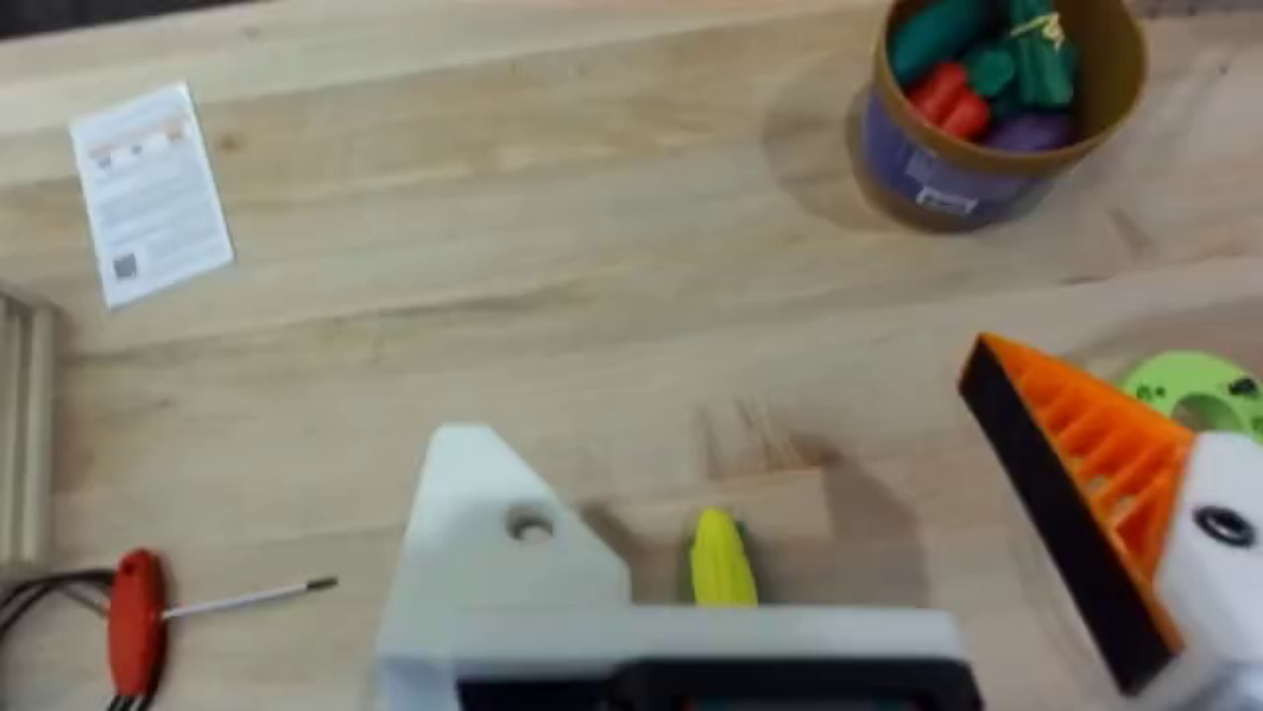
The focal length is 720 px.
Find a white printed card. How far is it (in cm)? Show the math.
Location: (152, 188)
Edge pixels: (86, 211), (212, 177)
Apparent size = √((212 − 86)² + (211 − 177)²) = 131 px
Actual size ≈ 9.9 cm
Depth = focal length × actual size / apparent size = 720 × 9.9 / 131 = 54.4 cm
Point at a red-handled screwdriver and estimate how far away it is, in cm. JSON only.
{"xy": [137, 623], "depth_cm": 42.0}
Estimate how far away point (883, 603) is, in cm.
41.1
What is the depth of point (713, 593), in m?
0.391
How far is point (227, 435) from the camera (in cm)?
47.0
